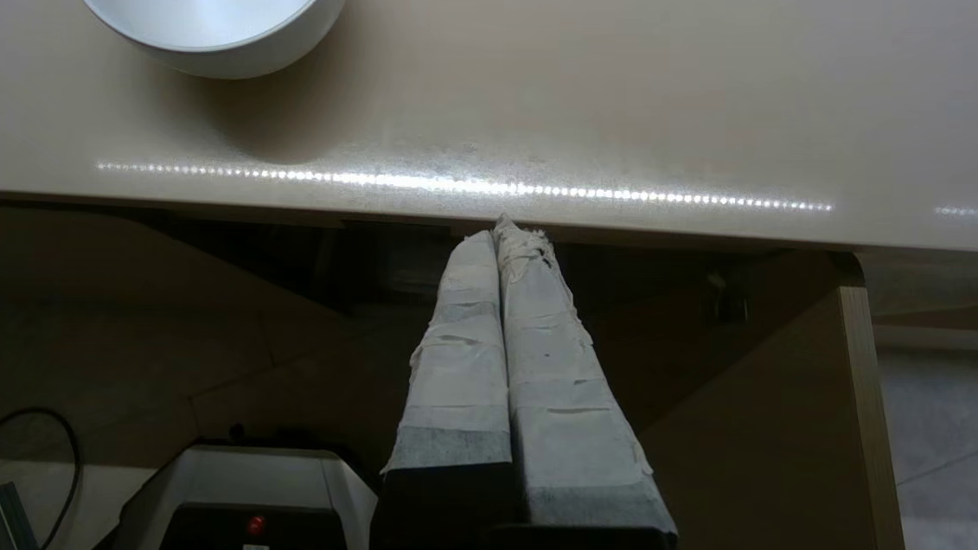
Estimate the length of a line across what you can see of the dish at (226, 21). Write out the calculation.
Physical size ≈ 9.1 cm
Edges: (100, 21), (335, 21)
Size in the image = 335 - 100 = 235 px
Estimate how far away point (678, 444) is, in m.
0.51
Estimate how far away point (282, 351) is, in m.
1.17
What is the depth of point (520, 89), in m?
0.28
